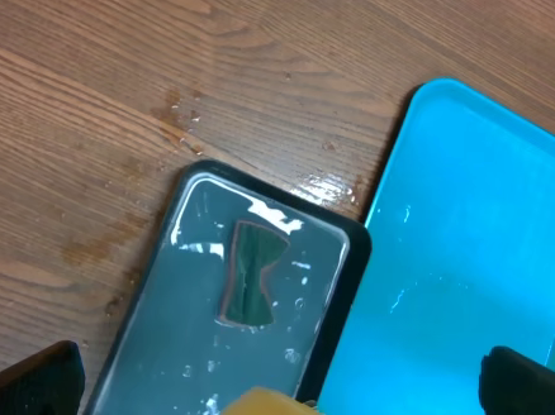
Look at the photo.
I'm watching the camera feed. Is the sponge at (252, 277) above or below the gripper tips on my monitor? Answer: above
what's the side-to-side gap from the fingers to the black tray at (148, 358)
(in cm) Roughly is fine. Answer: 12 cm to the left
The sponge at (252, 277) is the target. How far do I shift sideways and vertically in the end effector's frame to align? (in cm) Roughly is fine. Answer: 3 cm to the left / 15 cm down
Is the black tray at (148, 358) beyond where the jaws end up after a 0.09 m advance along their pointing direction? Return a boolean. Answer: true
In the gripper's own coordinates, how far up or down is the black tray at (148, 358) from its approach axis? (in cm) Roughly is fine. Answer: 20 cm down
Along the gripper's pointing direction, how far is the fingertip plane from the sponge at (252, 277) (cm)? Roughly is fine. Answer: about 26 cm
